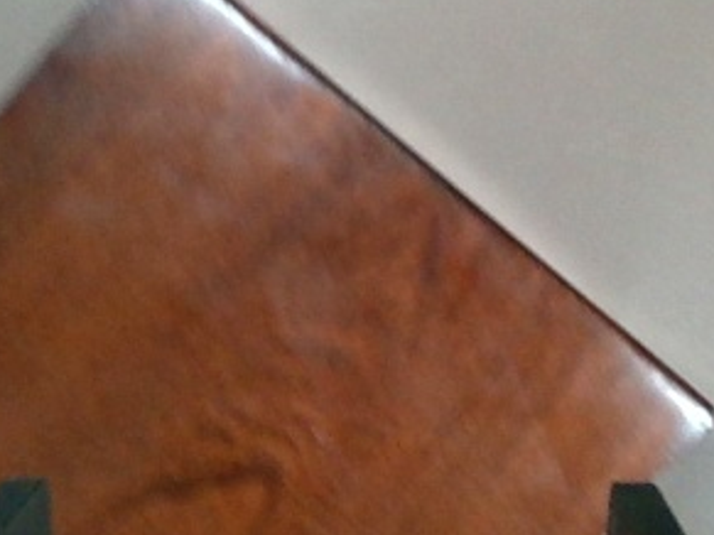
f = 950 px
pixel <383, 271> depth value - 327 mm
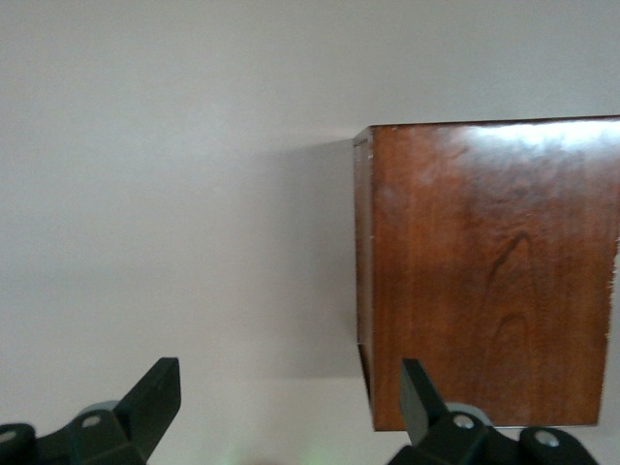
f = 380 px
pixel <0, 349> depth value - 659 mm
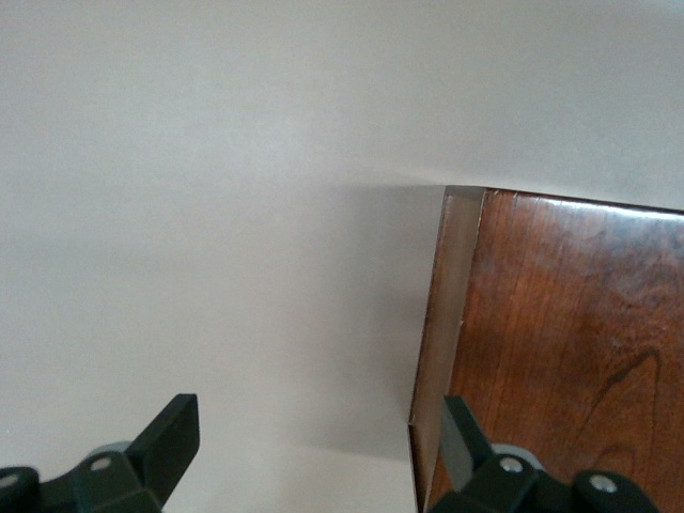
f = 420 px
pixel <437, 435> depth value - 382 mm
